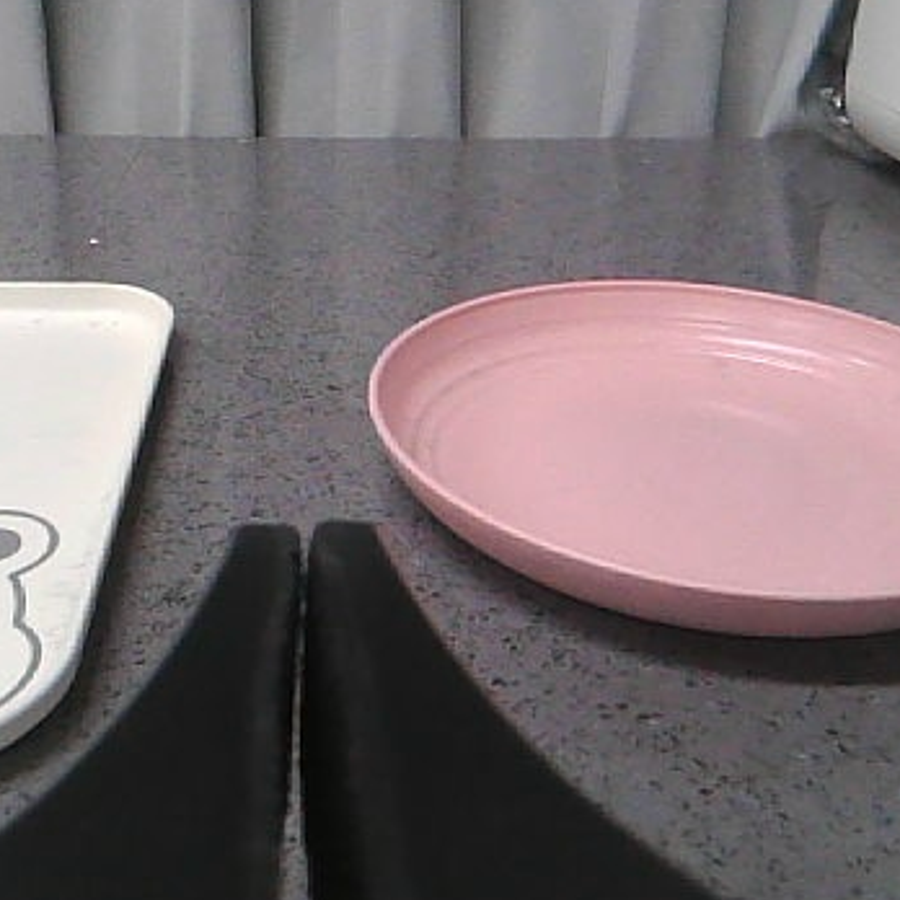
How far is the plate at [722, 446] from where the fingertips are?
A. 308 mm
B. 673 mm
A. 308 mm
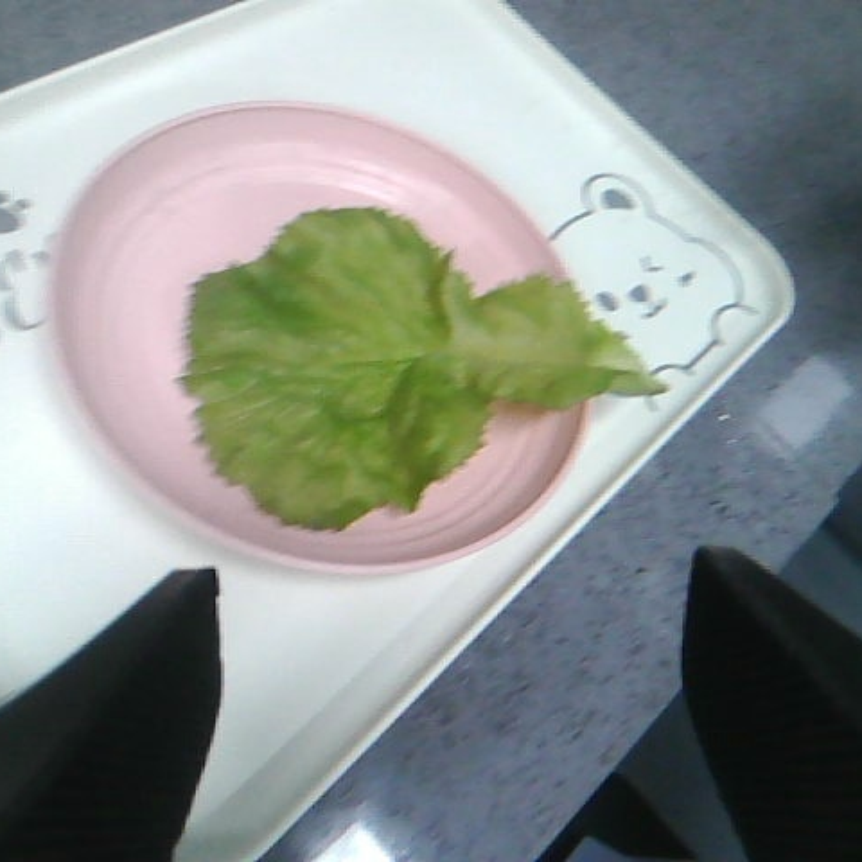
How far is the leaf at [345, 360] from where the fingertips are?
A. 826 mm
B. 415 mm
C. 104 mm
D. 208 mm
D. 208 mm
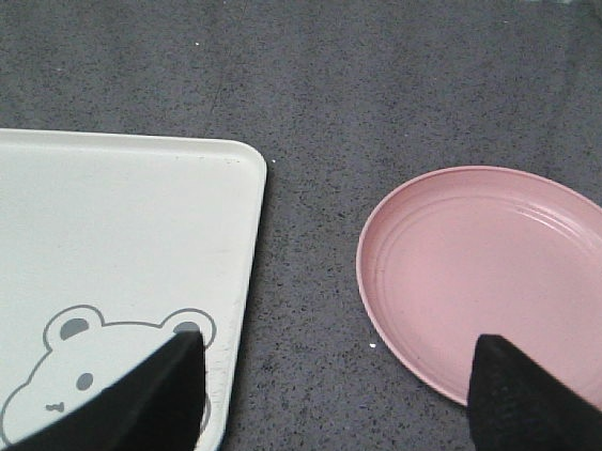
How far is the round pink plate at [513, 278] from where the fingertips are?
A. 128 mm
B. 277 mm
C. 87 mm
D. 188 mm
B. 277 mm
